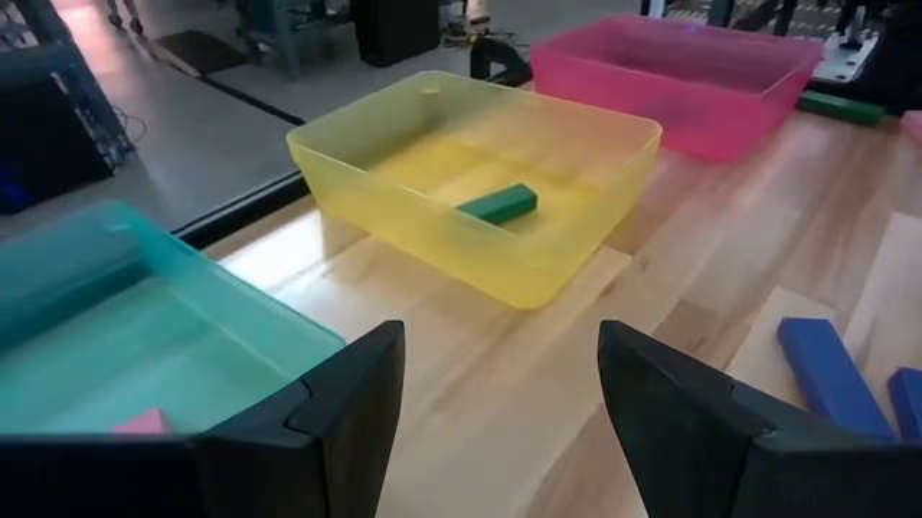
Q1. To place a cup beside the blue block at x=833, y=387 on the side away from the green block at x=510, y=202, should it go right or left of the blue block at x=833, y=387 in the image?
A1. right

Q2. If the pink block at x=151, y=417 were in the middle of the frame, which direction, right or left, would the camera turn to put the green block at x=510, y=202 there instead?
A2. right

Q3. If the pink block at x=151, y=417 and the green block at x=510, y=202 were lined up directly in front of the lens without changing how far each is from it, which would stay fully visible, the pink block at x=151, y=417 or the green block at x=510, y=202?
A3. the pink block

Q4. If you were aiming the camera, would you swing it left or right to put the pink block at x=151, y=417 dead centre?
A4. left

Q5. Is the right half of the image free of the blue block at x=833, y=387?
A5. no

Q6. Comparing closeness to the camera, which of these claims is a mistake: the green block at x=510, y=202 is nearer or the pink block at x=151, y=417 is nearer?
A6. the green block is nearer

